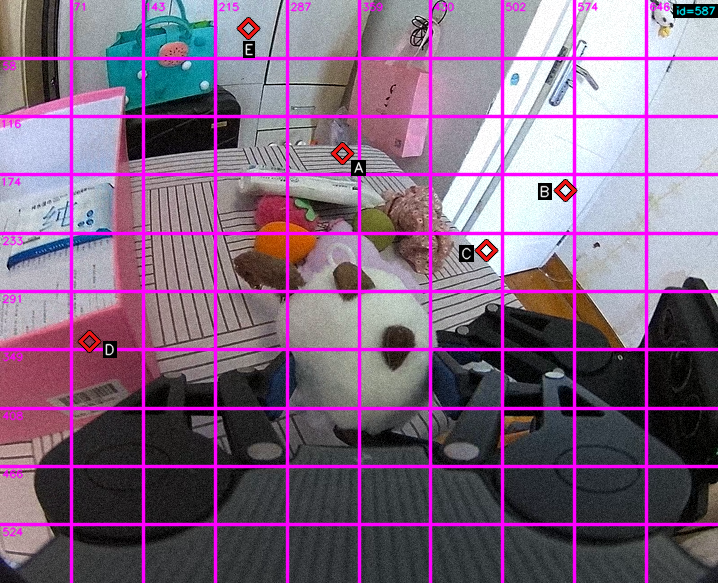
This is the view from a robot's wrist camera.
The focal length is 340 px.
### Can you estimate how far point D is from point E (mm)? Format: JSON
{"value_mm": 1044}

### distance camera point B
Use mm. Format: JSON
{"value_mm": 1076}

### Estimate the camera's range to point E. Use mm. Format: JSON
{"value_mm": 757}

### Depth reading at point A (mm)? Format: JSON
{"value_mm": 453}

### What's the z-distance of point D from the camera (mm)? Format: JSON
{"value_mm": 102}

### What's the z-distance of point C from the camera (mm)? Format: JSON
{"value_mm": 1164}

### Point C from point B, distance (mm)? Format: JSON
{"value_mm": 406}

